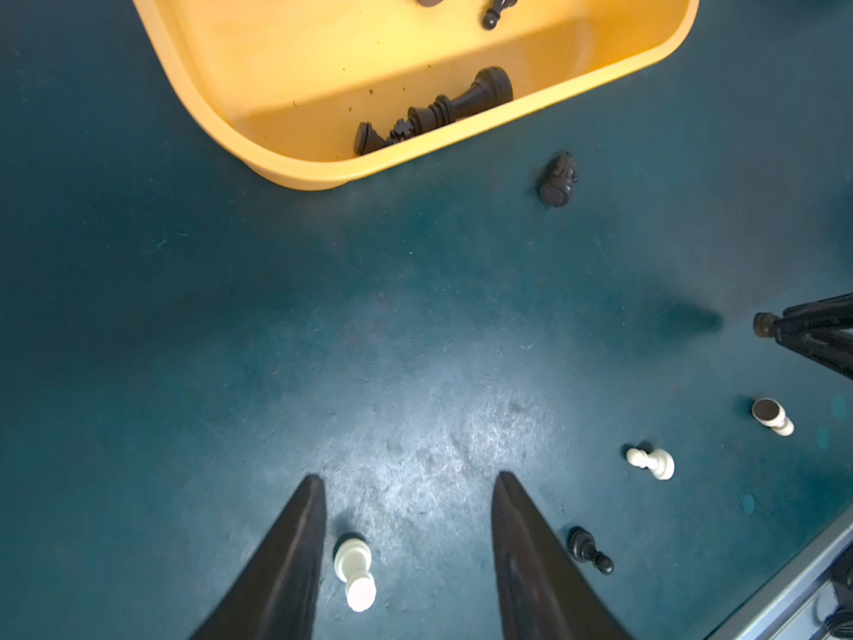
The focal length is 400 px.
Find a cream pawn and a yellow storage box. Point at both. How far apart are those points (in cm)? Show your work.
Cream pawn: at (353, 570), depth ~ 18.0 cm
Yellow storage box: at (322, 38), depth ~ 19.9 cm
Gap across the image ~ 23.3 cm
Depth gap = 19.9 - 18.0 = 1.9 cm
Distance = sqrt(gap across the image**2 + depth gap**2) = sqrt(23.3**2 + 1.9**2) = 23.4 cm
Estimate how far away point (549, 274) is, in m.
0.233
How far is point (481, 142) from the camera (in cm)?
22.5
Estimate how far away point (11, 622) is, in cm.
15.4
